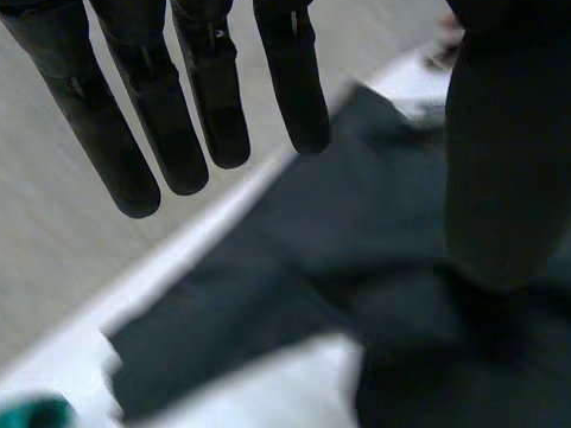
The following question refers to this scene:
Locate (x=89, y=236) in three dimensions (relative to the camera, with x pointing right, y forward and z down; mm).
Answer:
(-295, 697, 34)

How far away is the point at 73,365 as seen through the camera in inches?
20.37

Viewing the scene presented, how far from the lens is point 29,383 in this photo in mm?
549

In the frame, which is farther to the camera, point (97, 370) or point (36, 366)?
point (36, 366)

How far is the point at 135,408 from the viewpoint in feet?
1.206

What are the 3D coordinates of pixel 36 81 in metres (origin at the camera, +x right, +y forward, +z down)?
(-0.346, 0.653, -0.184)

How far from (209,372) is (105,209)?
0.431m

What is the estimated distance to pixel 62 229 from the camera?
0.677 meters

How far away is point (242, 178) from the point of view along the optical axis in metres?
0.823

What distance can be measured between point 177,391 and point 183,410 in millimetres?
23

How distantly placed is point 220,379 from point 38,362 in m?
0.375

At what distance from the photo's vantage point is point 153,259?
0.704 metres

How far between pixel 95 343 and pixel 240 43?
0.540m

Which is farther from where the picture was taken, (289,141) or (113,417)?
(289,141)

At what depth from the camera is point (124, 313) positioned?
22.28 inches

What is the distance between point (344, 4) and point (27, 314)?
30.62 inches

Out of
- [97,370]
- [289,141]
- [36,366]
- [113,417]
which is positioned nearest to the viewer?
[113,417]

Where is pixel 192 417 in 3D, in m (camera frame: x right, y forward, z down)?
(-0.067, 0.326, 0.147)

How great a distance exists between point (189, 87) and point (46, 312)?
1.355ft

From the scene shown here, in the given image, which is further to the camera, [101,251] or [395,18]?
[395,18]

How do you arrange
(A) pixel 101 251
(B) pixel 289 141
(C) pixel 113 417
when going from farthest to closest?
(B) pixel 289 141
(A) pixel 101 251
(C) pixel 113 417

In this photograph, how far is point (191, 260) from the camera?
566mm

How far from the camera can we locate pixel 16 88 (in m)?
0.641
